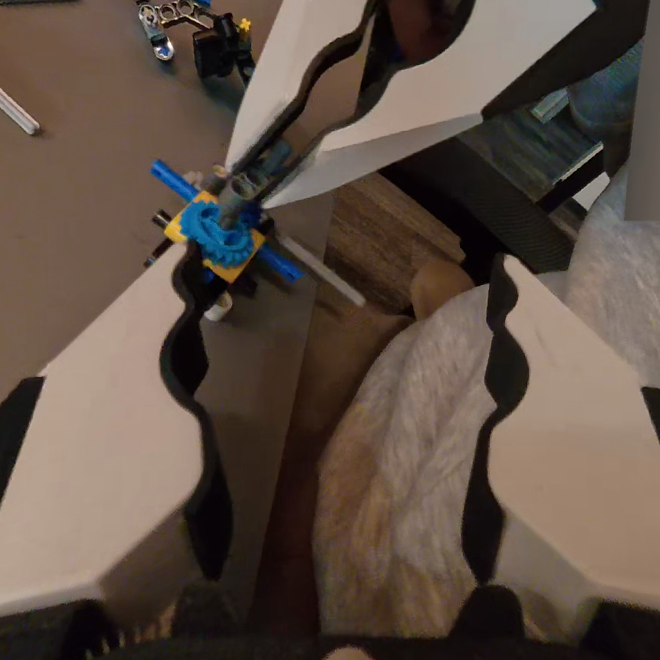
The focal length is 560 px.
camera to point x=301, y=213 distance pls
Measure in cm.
The camera is 25.0 cm from point x=301, y=213.
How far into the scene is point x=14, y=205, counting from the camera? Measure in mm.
The depth is 167 mm.
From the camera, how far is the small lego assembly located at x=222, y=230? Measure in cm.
15.3 cm from the camera.
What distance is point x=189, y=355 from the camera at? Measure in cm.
10.2 cm.
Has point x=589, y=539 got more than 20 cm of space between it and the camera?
no
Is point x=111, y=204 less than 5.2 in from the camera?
no
